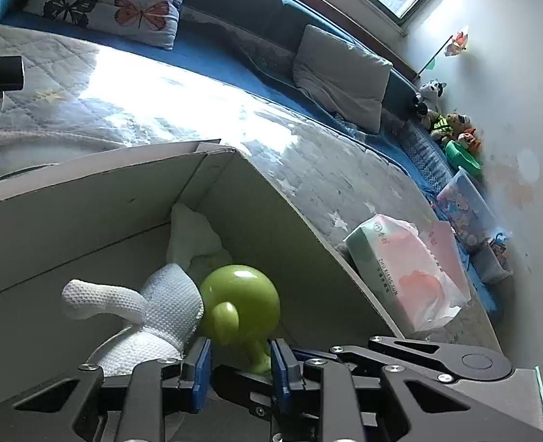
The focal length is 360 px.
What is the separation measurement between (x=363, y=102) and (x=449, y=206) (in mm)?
730

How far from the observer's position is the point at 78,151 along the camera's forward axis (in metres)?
0.239

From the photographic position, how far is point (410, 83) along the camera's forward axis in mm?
2275

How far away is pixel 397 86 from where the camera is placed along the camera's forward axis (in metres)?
2.078

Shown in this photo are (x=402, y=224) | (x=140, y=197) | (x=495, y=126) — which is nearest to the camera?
(x=140, y=197)

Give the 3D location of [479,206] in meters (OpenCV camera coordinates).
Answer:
(1.095, -0.101, 1.655)

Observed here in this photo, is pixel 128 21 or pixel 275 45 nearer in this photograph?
pixel 128 21

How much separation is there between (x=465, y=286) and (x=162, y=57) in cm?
121.2

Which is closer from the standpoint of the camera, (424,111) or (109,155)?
(109,155)

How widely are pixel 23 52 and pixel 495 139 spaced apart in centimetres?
234.7

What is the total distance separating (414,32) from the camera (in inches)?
97.29

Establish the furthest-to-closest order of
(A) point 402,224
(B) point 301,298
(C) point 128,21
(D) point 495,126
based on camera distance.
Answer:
(D) point 495,126 → (C) point 128,21 → (A) point 402,224 → (B) point 301,298

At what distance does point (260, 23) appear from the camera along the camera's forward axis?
1595mm

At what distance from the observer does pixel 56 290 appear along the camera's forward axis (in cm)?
16.4

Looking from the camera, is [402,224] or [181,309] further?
[402,224]

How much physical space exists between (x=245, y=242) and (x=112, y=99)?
195 mm

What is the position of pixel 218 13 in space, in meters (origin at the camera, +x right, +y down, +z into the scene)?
(-0.227, -0.997, 1.488)

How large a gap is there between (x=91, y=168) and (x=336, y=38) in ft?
6.104

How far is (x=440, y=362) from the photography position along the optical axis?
6.35 inches

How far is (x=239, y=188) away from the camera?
0.236m

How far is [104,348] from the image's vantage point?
121 mm

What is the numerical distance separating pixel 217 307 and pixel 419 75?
2774 millimetres

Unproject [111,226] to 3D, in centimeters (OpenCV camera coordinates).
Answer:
(-9.0, 0.2, 18.8)
